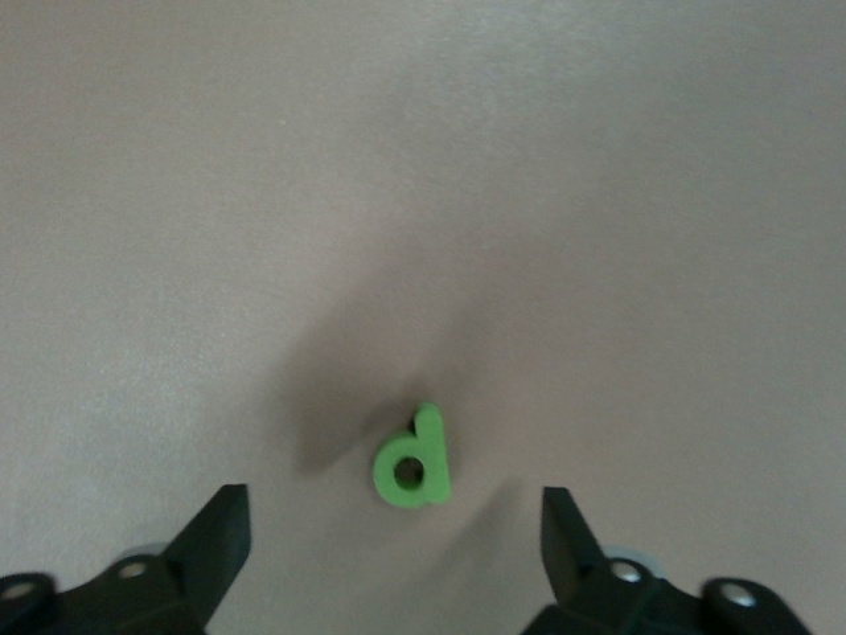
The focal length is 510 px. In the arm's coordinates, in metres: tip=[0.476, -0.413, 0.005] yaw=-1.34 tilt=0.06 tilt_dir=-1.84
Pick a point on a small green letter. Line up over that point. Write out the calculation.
Small green letter: pixel (413, 461)
Going straight down, the gripper lands at: (395, 511)
Error right in the picture ~ 0.007 m
Error up in the picture ~ 0.015 m
Picture right, in the arm's axes = (cos(yaw), sin(yaw)) = (cos(-1.34), sin(-1.34)) = (0.229, -0.973)
Picture up, in the arm's axes = (-sin(yaw), cos(yaw)) = (0.973, 0.229)
Move = error right * picture right + error up * picture up = 0.007 * (0.229, -0.973) + 0.015 * (0.973, 0.229) = (0.016, -0.003) m
New position = tip + move = (0.476, -0.413) + (0.016, -0.003) = (0.492, -0.416) m
Length of the move = sqrt(0.016**2 + (-0.003)**2) = 0.016 m
Lined up before moving (within 0.02 m)? 0.016 < 0.02, so yes
